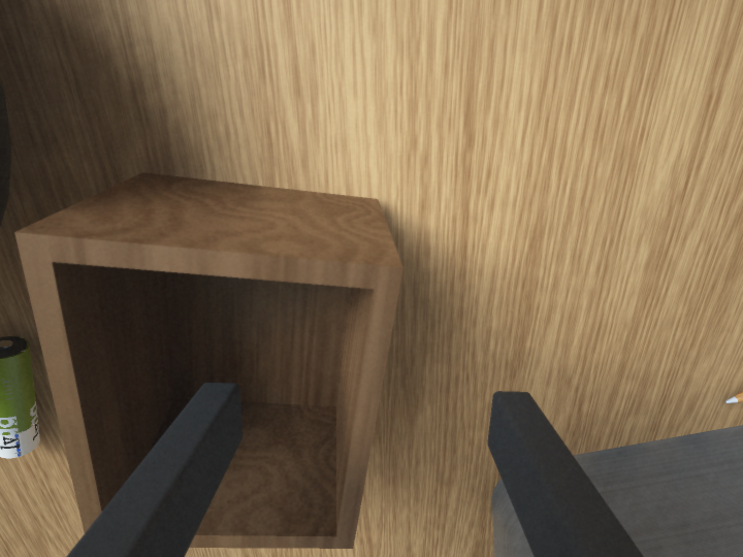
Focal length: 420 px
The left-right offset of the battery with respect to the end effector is 0.134 m left.
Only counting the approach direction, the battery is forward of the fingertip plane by 0.039 m.
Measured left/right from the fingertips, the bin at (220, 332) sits 0.058 m left.
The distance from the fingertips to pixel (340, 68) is 0.105 m.
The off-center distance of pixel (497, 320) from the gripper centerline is 0.054 m right.
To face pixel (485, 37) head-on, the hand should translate 0.037 m right and 0.106 m up.
